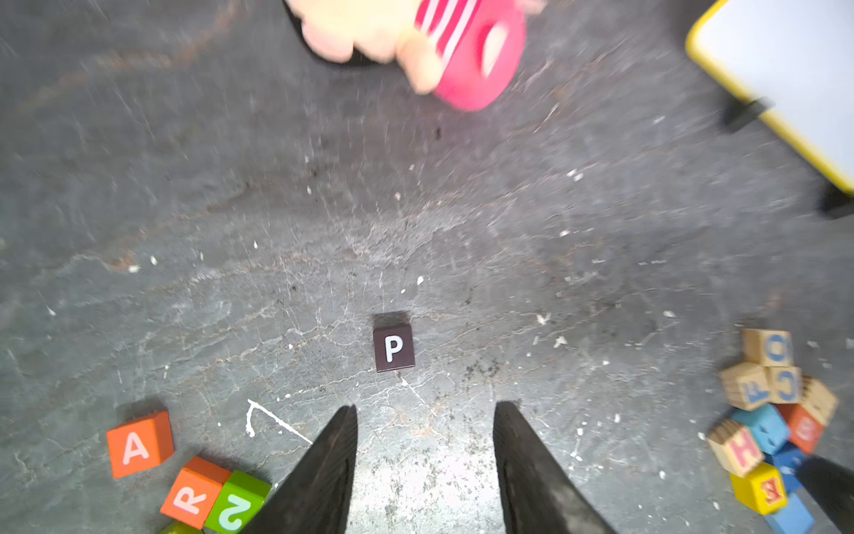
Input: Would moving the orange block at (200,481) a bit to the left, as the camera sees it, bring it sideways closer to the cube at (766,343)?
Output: No
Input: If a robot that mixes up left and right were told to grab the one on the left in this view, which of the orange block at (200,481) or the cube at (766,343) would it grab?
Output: The cube
